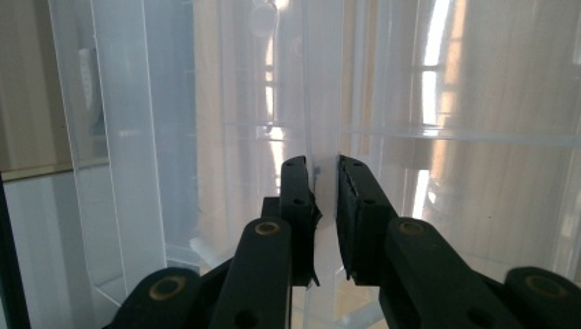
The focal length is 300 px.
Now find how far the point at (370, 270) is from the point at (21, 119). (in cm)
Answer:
It comes to 128.3 centimetres.
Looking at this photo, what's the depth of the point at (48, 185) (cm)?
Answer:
The point at (48, 185) sits about 103.5 centimetres away.
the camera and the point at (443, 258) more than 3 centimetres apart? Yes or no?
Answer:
Yes
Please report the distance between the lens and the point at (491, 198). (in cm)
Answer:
It's roughly 23.2 centimetres from the lens.
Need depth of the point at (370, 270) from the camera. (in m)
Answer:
I'd say 0.081 metres.
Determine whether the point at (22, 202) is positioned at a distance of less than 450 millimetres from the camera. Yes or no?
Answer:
No
